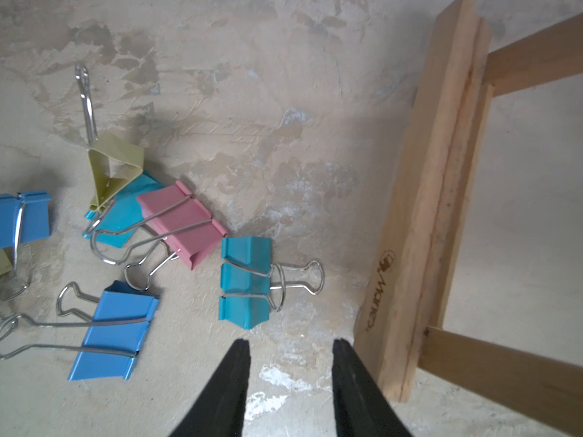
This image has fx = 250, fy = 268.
From where this photo was taken, how far away is point (553, 182) (inches)? Format: JSON Answer: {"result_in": 7}
Estimate depth: the teal clip at (246, 281). Measure in inches. Format: JSON Answer: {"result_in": 6}
Give the depth of point (355, 394) relative to the camera. Measure in inches. Format: JSON Answer: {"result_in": 3}
Which lies at a shorter distance from the camera: point (464, 47) or point (36, 181)? Format: JSON Answer: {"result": "point (464, 47)"}
Where along the depth axis is point (271, 294), counting from the camera (inches)? Format: JSON Answer: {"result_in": 7}
What's the camera depth reading for point (94, 385) (inches)? Format: JSON Answer: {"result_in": 7}
